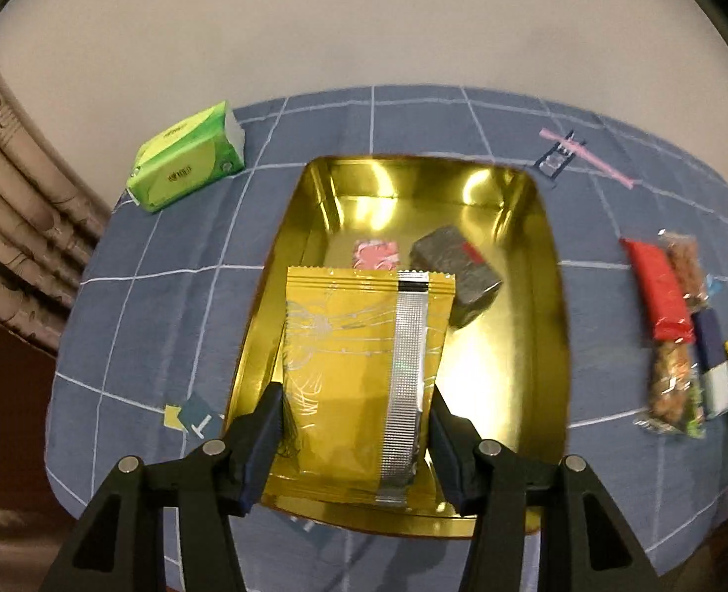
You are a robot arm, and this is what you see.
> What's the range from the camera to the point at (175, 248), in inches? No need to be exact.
around 10 inches
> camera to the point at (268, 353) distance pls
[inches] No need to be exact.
around 7 inches
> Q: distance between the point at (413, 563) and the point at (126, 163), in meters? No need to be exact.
around 0.78 meters
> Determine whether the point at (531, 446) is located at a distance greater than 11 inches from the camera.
nope
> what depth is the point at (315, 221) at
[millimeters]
around 238 millimeters
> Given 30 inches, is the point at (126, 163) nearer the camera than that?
yep
